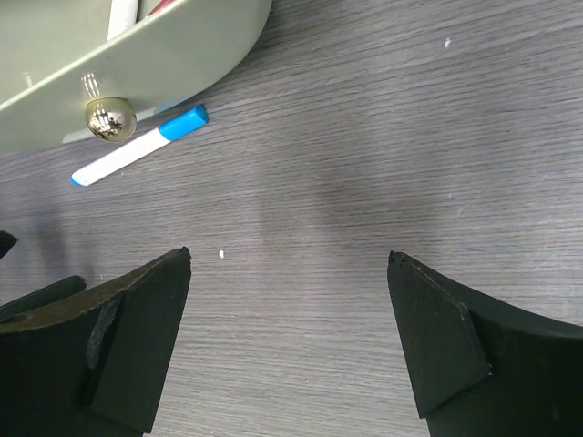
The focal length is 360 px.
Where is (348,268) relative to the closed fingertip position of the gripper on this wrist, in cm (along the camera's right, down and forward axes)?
(3.4, 1.0, 5.3)

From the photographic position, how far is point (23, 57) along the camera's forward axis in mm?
217

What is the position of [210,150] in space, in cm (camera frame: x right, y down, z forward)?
(-5.2, -4.2, 22.5)

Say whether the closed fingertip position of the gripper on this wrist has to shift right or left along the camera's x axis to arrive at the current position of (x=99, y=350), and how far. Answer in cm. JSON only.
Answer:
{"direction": "left", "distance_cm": 4.2}

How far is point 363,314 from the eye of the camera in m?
0.20

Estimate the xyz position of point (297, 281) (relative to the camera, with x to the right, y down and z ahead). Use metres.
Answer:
(0.003, 0.038, 0.215)

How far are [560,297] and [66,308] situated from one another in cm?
19.9

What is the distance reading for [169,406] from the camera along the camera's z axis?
0.881 ft

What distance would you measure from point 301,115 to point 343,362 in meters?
0.15

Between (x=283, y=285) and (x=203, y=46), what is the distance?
13.7cm

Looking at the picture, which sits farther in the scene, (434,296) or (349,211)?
(349,211)

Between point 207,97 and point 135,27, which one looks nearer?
point 135,27

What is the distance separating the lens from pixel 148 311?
109 millimetres

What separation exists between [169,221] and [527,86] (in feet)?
0.71

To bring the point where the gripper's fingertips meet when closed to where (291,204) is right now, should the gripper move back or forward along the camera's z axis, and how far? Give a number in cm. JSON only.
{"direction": "forward", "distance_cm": 6.0}

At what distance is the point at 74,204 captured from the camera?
10.87 inches

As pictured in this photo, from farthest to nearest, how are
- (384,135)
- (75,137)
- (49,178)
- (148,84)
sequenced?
(49,178) > (75,137) > (384,135) > (148,84)

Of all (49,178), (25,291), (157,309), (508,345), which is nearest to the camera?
(508,345)

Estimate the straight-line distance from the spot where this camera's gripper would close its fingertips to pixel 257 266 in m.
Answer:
0.08

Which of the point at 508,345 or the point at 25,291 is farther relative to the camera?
the point at 25,291

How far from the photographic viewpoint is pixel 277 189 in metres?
0.21

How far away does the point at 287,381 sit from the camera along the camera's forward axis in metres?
0.23

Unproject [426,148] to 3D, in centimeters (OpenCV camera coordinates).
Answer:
(6.7, -3.5, 17.9)

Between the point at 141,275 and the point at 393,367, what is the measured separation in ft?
0.50

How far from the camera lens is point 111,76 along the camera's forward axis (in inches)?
5.80

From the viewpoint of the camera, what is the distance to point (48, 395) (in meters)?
0.07
